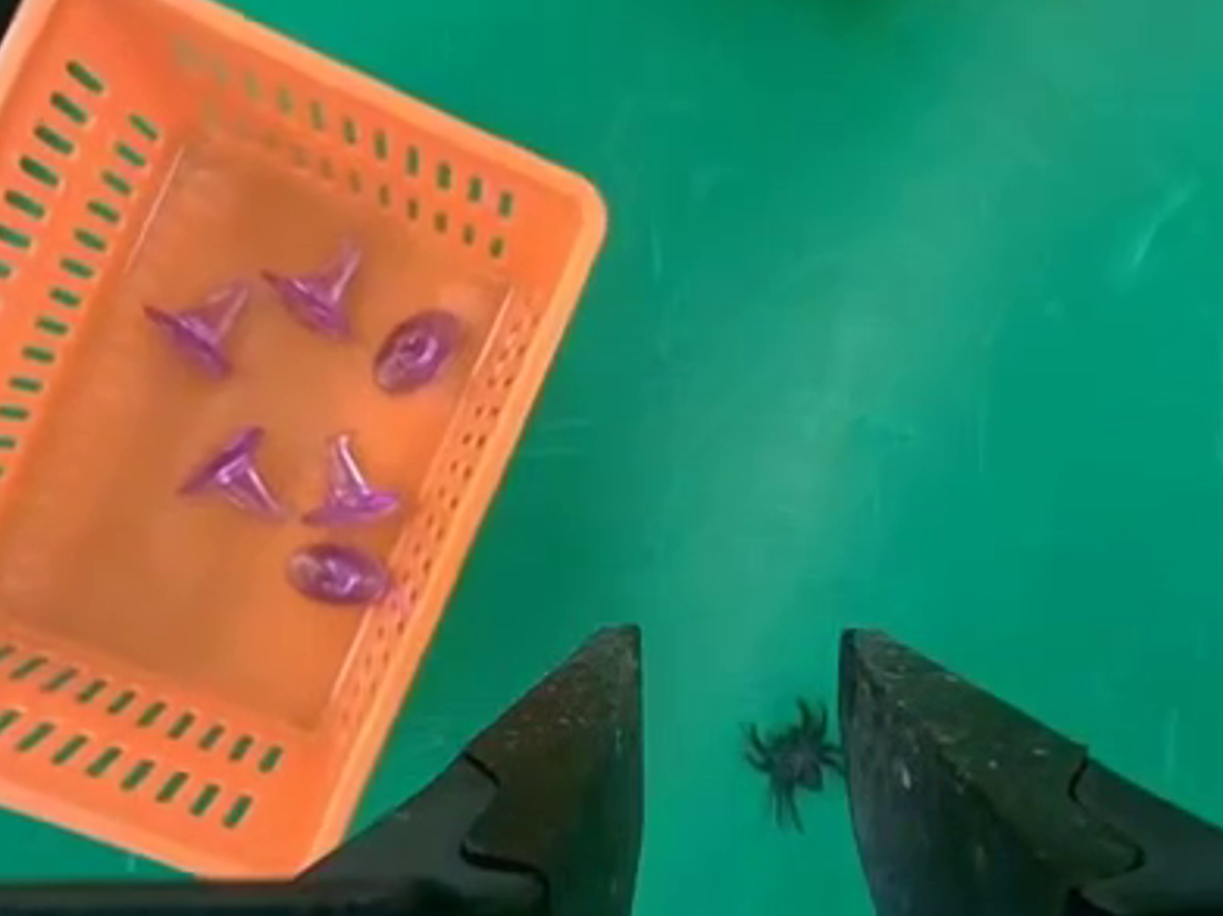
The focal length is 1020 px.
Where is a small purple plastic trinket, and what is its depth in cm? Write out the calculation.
Location: (417, 348)
Opposite edges: (381, 387), (452, 316)
Apparent span = sqrt((452 - 381)^2 + (387 - 316)^2) = 100 px
Actual span ≈ 2.4 cm
Distance = focal length * actual span / apparent span = 1020 * 2.4 / 100 = 24.5 cm
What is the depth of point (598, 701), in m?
0.085
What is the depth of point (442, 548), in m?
0.197
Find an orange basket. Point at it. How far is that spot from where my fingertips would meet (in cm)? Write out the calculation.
Where the fingertips would meet: at (746, 670), depth ≈ 11.0 cm
Orange basket: at (23, 626), depth ≈ 23.2 cm
Forward = object depth - fingertip depth = 23.2 - 11.0 = 12.2 cm
Right of the fingertips ≈ -15.5 cm
Down from the fingertips ≈ 1.2 cm
Distance = sqrt(forward^2 + right^2 + down^2) = sqrt(12.2^2 + (-15.5)^2 + 1.2^2) = 19.8 cm
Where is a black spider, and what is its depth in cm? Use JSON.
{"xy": [792, 754], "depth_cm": 26.7}
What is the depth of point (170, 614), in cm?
23.8
